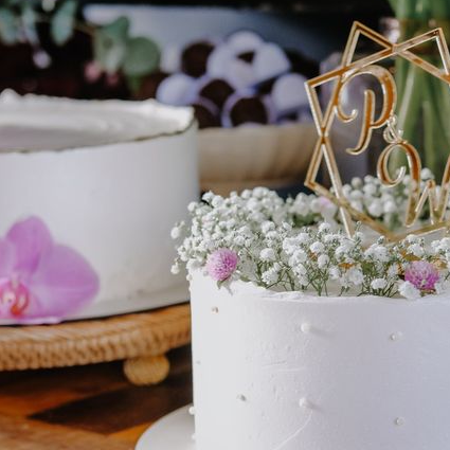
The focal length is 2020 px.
How far is the gold geometric cake topper at [396, 139] from where the picture was taken? Reply in plain English. It's about 1.10 metres away.
Need depth of the pink flower at [15, 276] from the camera. Reply in plain English. It's 1.24 metres away.
What's the camera depth reading for the glass vase at [439, 107]? Reply in plain English. It's about 1.28 metres away.
